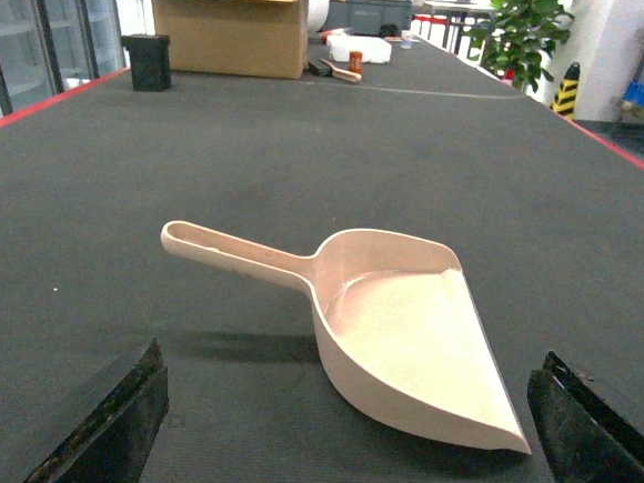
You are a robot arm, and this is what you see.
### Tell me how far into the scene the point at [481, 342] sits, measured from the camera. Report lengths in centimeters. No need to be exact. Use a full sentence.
The point at [481, 342] sits 38 centimeters from the camera.

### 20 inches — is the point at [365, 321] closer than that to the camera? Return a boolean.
True

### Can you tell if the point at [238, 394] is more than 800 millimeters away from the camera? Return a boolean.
False

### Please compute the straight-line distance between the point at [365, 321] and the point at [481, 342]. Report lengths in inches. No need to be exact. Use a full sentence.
The direct distance between the point at [365, 321] and the point at [481, 342] works out to 4 inches.

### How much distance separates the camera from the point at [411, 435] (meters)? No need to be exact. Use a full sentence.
The camera sees the point at [411, 435] at a depth of 0.30 meters.

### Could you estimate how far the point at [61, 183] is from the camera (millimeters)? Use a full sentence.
The point at [61, 183] appears at a camera distance of 662 millimeters.

